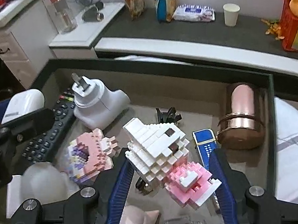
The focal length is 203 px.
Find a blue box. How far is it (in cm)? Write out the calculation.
Position in the image: (206, 146)
Edges: (197, 151), (217, 145)
Size in the image = sqrt((217 - 197)**2 + (151 - 145)**2) = 21 px
Actual size ~ 2.0 cm
Depth = focal length * actual size / size in the image = 203 * 2.0 / 21 = 19.3 cm
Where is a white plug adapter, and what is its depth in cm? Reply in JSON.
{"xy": [99, 103], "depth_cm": 20.0}
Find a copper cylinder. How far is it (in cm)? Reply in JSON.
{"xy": [242, 121], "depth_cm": 16.7}
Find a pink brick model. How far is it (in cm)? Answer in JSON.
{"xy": [90, 156], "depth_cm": 18.0}
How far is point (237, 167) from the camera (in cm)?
18.4
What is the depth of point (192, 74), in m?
0.205
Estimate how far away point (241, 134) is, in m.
0.172
